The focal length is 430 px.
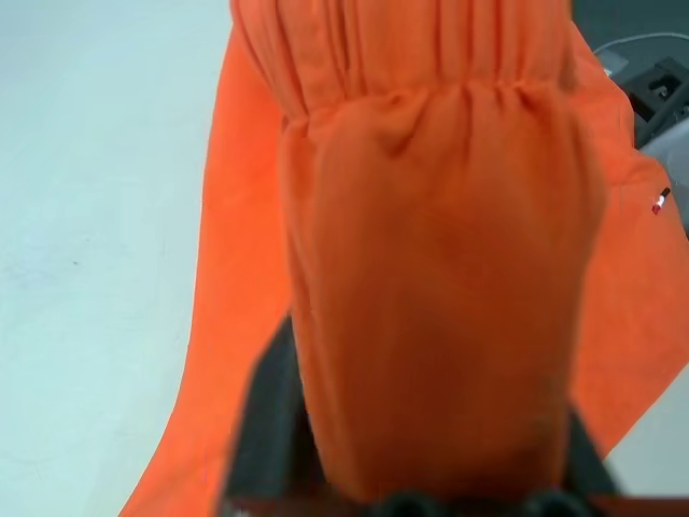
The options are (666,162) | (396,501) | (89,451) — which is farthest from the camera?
(666,162)

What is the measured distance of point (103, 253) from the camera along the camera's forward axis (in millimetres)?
307

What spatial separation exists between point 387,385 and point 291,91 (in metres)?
0.05

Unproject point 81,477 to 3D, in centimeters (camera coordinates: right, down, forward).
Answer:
(-15.2, 12.9, 24.4)

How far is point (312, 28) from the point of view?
2.45 inches

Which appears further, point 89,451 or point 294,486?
point 89,451

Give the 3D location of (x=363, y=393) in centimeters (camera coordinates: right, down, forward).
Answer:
(0.3, 2.2, 6.7)

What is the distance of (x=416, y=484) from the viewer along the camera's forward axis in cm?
6.7

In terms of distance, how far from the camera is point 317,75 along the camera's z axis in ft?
0.21

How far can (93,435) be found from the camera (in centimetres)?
25.3

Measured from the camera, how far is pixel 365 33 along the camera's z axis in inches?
2.44

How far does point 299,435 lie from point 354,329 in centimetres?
2.0

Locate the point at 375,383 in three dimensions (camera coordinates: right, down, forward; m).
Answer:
(0.005, 0.020, 0.067)

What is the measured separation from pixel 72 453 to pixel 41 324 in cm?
9.5

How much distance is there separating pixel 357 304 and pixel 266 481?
0.096 feet

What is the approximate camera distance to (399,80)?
66 mm

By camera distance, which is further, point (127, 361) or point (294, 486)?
point (127, 361)

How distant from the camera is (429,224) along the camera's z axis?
2.58 inches

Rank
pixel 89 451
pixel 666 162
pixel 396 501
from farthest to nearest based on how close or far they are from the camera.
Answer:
1. pixel 666 162
2. pixel 89 451
3. pixel 396 501

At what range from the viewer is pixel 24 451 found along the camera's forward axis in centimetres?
25.6

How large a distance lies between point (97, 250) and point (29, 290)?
2.20 inches
